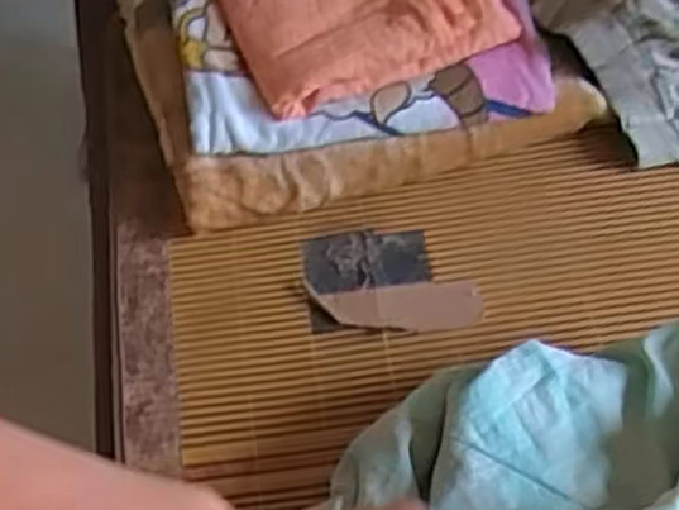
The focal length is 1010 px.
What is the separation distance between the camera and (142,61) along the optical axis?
0.959m

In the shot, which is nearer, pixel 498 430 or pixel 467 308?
pixel 498 430

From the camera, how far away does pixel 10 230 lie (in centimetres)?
208.6

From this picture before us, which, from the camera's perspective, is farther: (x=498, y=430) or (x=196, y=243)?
(x=196, y=243)

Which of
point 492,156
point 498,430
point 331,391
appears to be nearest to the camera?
point 498,430

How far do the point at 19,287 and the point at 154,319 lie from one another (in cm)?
140.8

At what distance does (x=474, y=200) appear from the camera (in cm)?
92.4

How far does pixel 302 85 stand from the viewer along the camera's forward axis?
2.873ft

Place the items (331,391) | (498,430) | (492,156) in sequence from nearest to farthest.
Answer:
(498,430)
(331,391)
(492,156)

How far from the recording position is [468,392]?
703mm

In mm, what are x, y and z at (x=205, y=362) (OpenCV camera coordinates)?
(-115, 92, 856)

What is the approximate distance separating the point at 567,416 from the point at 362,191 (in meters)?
0.300

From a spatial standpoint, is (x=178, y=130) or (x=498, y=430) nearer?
(x=498, y=430)

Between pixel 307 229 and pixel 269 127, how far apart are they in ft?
0.317

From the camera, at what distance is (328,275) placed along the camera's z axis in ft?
2.888

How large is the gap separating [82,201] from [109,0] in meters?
1.037

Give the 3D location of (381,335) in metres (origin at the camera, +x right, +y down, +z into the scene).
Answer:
(0.034, 0.068, 0.846)

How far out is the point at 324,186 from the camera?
901 millimetres

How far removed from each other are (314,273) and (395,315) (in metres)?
0.080

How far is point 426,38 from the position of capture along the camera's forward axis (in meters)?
0.881

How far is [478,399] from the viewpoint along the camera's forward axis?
70.1 cm

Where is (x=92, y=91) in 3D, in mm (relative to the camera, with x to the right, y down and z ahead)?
(-257, -170, 1049)

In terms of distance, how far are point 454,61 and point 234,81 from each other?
195 millimetres
